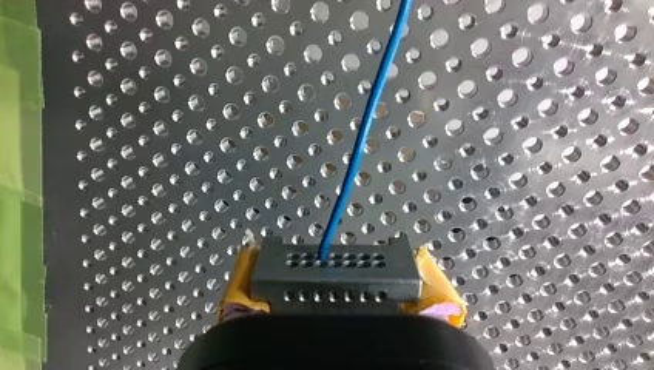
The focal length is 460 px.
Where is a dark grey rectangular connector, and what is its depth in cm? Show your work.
Location: (357, 282)
Opposite edges: (253, 275), (418, 277)
Apparent size = √((418 - 253)² + (277 - 275)²) = 165 px
Real size ≈ 4.0 cm
Distance = focal length × real size / apparent size = 460 × 4.0 / 165 = 11.2 cm
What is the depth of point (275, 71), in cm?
24.5
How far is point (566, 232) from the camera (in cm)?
25.7
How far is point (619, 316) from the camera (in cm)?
27.4
